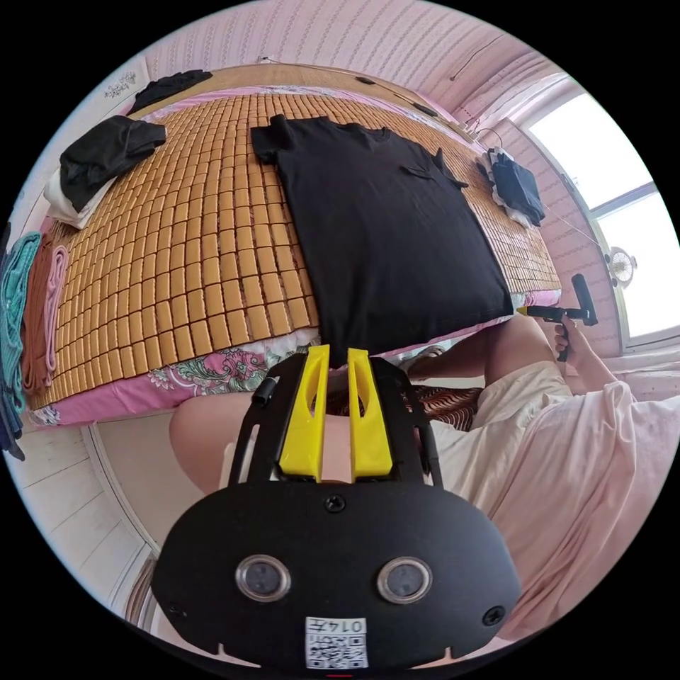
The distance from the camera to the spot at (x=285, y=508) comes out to 4.3 cm.
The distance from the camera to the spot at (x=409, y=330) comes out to 30.3 cm.
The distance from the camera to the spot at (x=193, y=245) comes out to 20.6 cm.
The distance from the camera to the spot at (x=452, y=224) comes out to 37.1 cm.
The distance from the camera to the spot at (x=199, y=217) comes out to 21.1 cm.
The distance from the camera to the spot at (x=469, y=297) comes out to 35.1 cm.
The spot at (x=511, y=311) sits 41.2 cm from the camera.
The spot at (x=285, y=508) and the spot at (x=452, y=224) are 53.6 cm apart.
